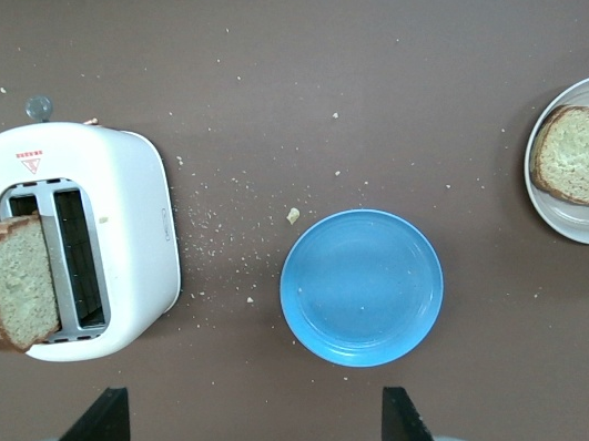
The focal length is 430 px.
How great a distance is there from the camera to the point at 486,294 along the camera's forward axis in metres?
0.549

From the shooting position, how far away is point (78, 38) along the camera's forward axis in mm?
516

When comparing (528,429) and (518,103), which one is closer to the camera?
(518,103)

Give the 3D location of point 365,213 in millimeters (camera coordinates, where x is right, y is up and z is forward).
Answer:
(85, 8, 519)

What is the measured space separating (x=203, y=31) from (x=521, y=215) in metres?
0.449

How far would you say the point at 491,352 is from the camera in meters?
0.558

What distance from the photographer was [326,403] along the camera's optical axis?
1.859 feet

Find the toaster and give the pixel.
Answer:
[82,238]

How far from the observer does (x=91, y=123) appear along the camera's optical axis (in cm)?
52.4

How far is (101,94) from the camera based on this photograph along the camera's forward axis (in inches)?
20.61

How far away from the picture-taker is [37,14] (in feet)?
1.685

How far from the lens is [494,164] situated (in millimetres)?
532

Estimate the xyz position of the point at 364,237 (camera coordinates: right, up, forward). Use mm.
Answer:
(86, -21, 533)

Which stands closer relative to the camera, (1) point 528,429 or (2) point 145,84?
(2) point 145,84

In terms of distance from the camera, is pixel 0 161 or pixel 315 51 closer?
pixel 0 161

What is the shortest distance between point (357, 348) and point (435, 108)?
1.028 feet

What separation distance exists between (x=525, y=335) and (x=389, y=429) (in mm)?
504

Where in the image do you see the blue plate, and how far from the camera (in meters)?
[363, 287], 0.544 meters
